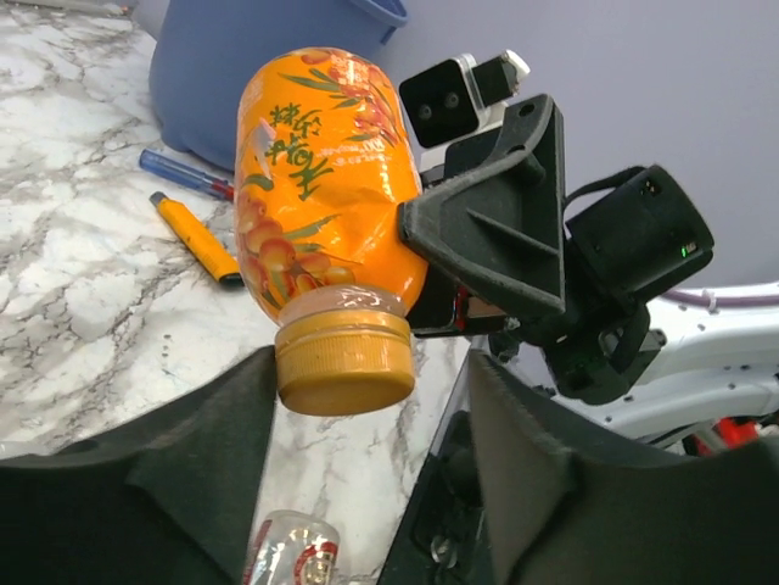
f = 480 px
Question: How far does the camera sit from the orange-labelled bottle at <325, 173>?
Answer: Its depth is about 14.1 centimeters.

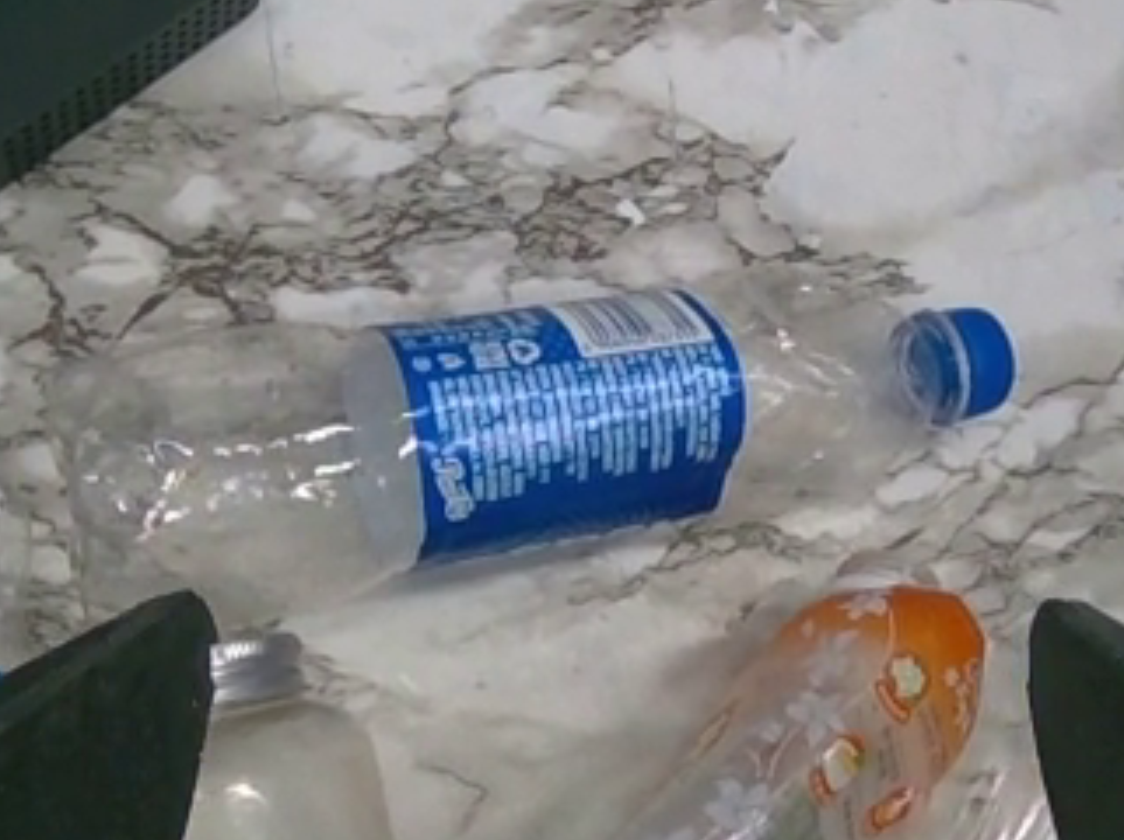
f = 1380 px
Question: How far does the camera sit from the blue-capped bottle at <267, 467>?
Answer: Its depth is about 30.3 centimeters.

